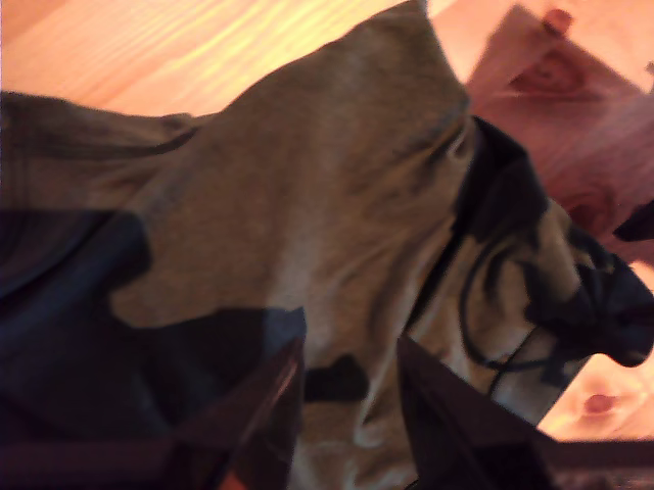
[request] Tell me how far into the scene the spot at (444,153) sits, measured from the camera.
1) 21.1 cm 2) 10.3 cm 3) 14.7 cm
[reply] 1
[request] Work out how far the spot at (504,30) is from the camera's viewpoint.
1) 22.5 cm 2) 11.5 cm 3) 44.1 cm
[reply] 1
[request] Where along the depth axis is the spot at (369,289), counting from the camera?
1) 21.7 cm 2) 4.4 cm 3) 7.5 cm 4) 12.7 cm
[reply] 1
